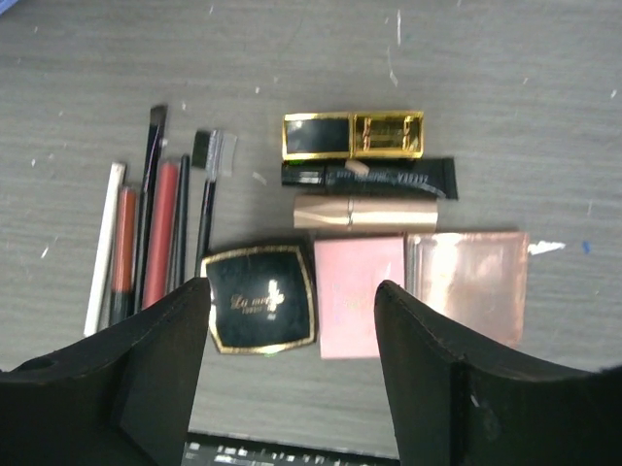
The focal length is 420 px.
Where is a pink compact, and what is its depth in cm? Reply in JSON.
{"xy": [359, 261], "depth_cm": 24.5}
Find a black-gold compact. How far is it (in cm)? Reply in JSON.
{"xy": [261, 316], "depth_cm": 24.7}
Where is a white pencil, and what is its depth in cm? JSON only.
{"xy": [119, 167], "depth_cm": 25.4}
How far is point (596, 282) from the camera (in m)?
0.25
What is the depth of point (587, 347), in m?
0.25
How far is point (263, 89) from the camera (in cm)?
24.2
